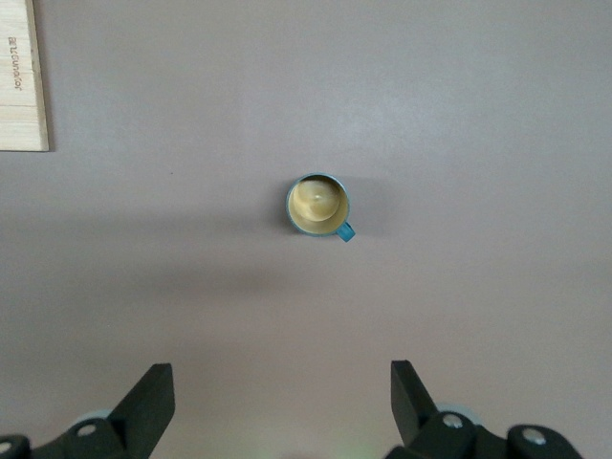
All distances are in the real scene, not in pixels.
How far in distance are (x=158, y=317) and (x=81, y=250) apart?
16.4 centimetres

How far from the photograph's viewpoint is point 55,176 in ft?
1.877

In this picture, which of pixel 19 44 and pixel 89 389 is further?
pixel 89 389

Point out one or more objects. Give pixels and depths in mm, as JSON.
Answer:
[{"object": "cup", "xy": [317, 205], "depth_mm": 574}]

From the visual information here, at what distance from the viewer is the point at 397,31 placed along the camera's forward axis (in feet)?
1.736

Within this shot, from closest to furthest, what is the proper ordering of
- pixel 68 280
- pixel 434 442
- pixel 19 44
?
pixel 434 442 → pixel 19 44 → pixel 68 280

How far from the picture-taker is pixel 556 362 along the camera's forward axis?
62.6 centimetres

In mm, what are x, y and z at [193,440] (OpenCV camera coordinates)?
(-207, 377, 661)

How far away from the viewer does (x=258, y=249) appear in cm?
59.2

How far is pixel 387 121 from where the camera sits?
554 mm

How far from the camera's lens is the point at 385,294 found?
60.5 centimetres

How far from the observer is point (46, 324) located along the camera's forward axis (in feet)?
2.031

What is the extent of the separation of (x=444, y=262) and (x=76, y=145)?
0.604 meters

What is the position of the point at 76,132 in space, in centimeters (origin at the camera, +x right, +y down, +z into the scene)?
(-35.4, -15.0, 55.9)

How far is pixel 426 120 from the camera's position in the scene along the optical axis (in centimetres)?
55.2

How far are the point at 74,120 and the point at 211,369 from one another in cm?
45.4

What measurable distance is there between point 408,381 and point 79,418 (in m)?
0.738

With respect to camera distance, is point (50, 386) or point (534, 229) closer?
point (534, 229)
